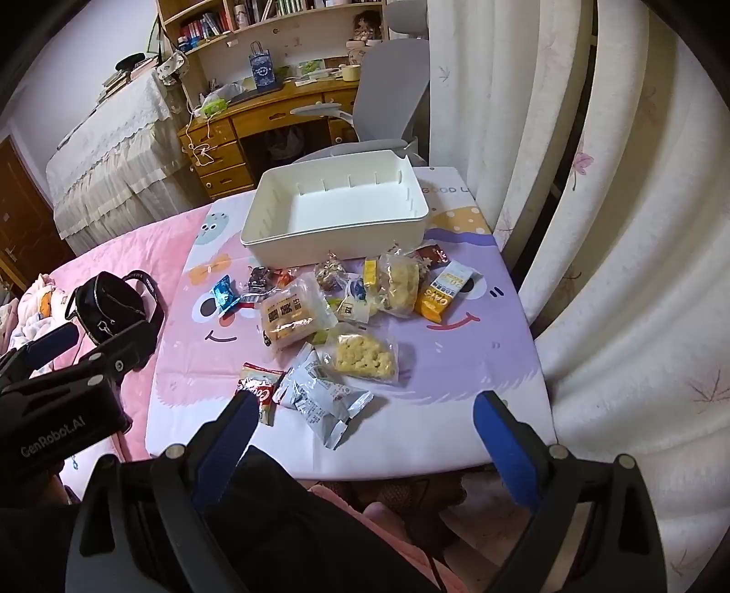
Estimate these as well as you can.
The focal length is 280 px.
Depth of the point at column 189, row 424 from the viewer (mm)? 356 millimeters
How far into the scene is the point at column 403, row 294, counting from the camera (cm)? 38.1 centimeters
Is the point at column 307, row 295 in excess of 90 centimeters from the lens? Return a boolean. false
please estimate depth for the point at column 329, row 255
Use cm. 46.2 centimeters
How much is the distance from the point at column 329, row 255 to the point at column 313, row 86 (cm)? 118.3 centimeters
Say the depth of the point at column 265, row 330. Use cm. 38.1 centimeters
